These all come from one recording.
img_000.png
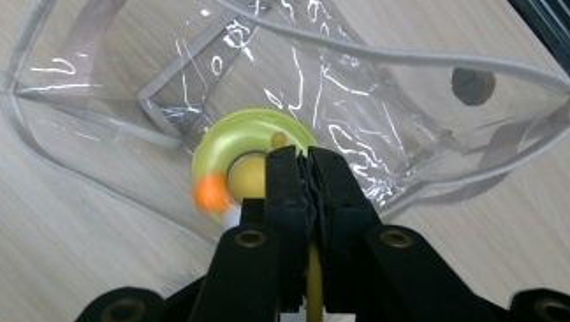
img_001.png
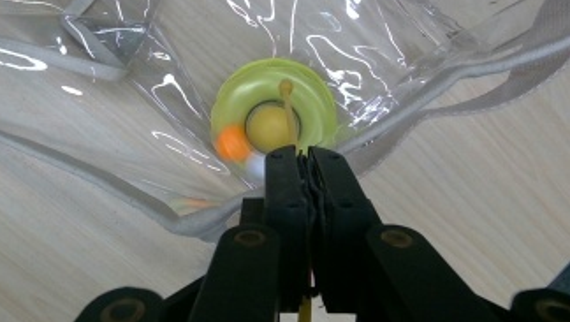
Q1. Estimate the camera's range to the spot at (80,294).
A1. 30.7 cm

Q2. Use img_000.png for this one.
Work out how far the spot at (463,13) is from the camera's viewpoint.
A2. 40.1 cm

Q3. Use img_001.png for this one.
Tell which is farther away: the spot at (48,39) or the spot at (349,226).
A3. The spot at (48,39)

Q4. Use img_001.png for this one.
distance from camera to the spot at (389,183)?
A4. 33.2 cm

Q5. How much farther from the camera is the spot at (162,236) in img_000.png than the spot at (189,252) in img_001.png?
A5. 5.2 cm

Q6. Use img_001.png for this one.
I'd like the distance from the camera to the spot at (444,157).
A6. 33.6 cm

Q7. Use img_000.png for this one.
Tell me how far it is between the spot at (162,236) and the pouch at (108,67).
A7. 16.8 cm

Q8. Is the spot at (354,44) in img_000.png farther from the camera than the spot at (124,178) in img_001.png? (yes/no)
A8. No

